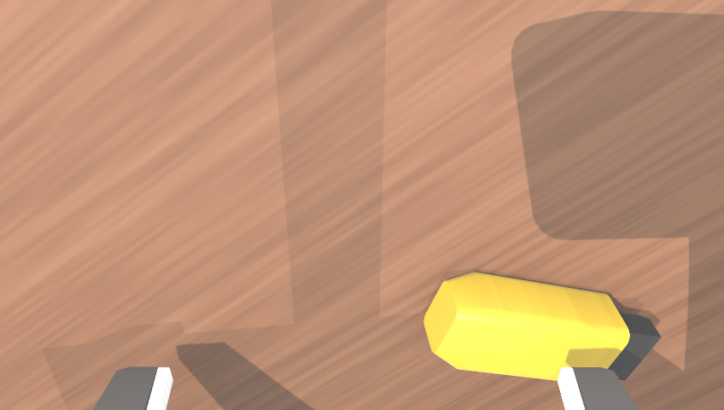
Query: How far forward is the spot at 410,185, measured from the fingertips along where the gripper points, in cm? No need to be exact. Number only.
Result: 2
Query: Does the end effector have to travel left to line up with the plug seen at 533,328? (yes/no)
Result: no
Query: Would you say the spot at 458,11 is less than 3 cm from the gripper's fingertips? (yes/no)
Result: no
